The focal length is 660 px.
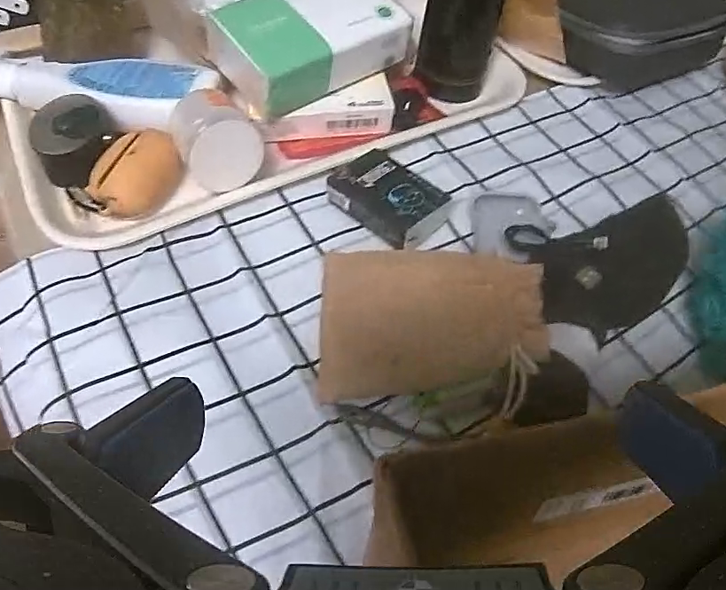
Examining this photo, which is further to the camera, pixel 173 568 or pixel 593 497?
pixel 593 497

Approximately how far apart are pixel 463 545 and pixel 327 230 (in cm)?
26.6

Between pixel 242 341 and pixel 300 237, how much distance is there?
0.299 feet

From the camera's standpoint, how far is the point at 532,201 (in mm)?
468

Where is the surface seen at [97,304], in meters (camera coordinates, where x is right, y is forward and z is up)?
(-0.165, 0.388, -0.008)

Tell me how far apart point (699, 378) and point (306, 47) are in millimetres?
357

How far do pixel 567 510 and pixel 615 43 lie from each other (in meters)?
0.454

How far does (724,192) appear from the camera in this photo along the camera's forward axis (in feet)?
1.703

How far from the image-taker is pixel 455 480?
0.637 ft

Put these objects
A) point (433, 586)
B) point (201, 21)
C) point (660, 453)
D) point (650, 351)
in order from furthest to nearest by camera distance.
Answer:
point (201, 21) → point (650, 351) → point (660, 453) → point (433, 586)

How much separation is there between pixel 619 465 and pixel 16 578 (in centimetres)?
20.4

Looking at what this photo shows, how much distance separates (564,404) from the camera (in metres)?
0.350

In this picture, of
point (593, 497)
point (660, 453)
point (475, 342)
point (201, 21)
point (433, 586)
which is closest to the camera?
point (433, 586)

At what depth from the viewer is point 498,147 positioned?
0.524 metres

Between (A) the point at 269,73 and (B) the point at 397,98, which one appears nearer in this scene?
(A) the point at 269,73

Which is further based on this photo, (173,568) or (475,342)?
(475,342)

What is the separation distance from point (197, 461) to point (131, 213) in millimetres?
176

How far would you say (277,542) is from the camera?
31.9cm

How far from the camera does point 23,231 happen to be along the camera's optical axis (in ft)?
1.394

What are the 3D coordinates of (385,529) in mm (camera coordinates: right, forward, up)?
(5, 177, -66)

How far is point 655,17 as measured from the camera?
54.8 cm

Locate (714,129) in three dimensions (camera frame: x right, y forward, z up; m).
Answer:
(0.350, 0.575, 0.161)

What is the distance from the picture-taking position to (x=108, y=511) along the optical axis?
77 millimetres
